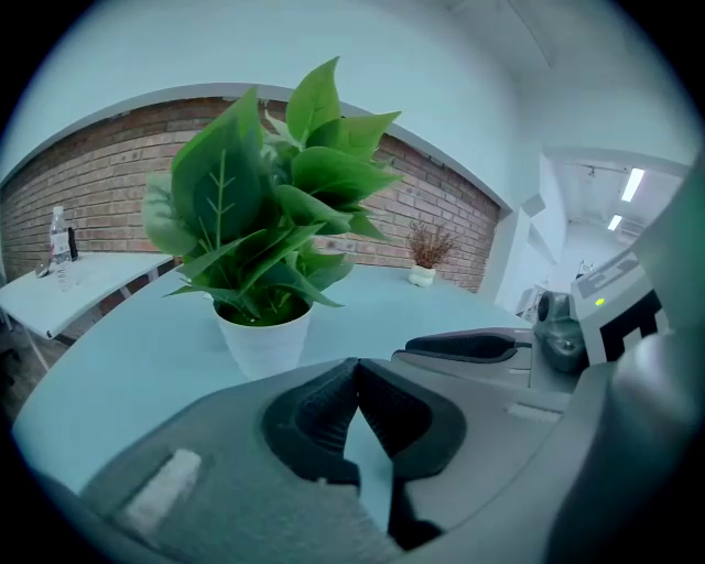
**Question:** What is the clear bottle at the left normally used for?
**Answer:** Holding drinks such as water

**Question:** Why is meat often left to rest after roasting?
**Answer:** Resting lets the juices settle, so less is lost when the meat is cut.

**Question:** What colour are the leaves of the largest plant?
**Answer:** Green

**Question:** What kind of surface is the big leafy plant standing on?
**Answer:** A smooth tabletop

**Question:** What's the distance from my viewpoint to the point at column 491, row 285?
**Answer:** About 127 centimeters.

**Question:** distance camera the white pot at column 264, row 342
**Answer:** About 13 centimeters.

